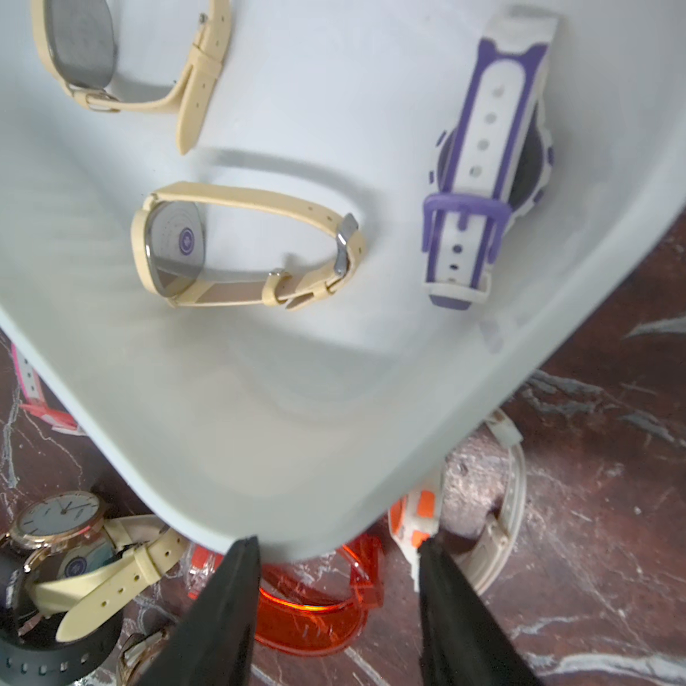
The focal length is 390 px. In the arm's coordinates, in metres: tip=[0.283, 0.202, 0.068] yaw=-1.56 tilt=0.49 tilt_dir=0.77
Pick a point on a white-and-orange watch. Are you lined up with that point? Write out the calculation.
White-and-orange watch: at (419, 516)
Where the gripper would land: (336, 557)
Gap right in the image ≈ 0.017 m
Gap up in the image ≈ -0.001 m
Image right, in the arm's axes = (cos(yaw), sin(yaw)) = (cos(-1.56), sin(-1.56)) = (0.011, -1.000)
Image up, in the arm's axes = (-sin(yaw), cos(yaw)) = (1.000, 0.011)
Move = gap right * image right + gap up * image up = 0.017 * (0.011, -1.000) + (-0.001) * (1.000, 0.011) = (-0.001, -0.017) m
Target = tip + move = (0.283, 0.202) + (-0.001, -0.017) = (0.282, 0.185) m
Length of the move = sqrt((-0.001)^2 + (-0.017)^2) = 0.017 m
Lined up (within 0.02 m)? 0.017 < 0.02, so yes
